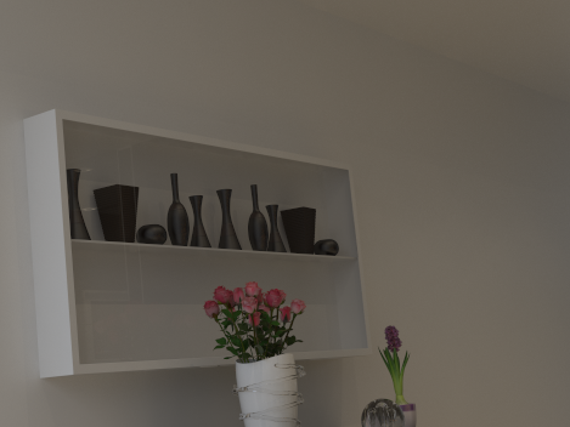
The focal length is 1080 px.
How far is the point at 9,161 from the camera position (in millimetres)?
3710

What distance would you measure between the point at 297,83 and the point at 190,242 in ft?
4.66

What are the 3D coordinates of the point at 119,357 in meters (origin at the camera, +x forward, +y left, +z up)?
(3.75, 0.58, -0.51)

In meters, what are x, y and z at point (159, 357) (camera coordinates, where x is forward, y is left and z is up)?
(3.92, 0.46, -0.53)

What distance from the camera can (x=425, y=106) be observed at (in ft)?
20.9

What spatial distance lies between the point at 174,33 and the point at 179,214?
35.0 inches

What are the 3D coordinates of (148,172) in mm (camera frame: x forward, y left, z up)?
(4046, 515, 154)

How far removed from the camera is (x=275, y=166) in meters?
4.73

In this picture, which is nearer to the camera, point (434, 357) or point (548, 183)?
point (434, 357)

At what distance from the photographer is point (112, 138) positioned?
3.91 metres

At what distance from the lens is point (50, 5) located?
401 centimetres

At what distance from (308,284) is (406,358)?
1.74 ft

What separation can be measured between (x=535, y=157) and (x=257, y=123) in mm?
3203

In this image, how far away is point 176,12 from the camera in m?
4.62

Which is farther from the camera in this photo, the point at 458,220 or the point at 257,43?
the point at 458,220

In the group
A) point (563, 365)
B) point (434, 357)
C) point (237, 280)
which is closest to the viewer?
point (237, 280)

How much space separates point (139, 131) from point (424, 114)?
269cm

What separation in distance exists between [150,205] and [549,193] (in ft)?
14.3

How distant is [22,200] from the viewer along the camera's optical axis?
373cm

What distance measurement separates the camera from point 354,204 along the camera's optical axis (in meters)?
5.22

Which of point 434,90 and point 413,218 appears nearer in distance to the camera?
point 413,218

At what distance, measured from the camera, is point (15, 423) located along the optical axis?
354cm

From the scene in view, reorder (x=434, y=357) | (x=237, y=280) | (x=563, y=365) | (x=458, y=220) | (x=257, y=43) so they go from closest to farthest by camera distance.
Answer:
(x=237, y=280) < (x=257, y=43) < (x=434, y=357) < (x=458, y=220) < (x=563, y=365)
